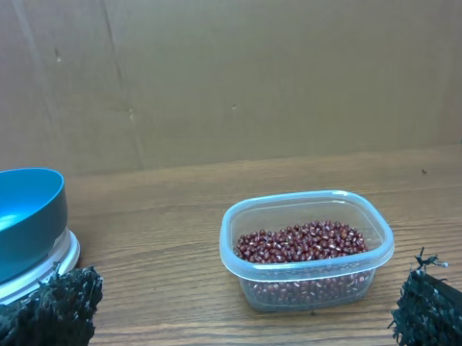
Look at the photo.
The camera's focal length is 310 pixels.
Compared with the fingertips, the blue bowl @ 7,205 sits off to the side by 0.31 meters left.
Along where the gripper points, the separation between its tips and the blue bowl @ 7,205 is 0.26 meters.
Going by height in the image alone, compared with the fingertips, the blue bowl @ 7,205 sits higher.
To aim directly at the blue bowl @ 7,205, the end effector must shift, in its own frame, down.
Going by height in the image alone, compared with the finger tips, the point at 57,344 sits lower.
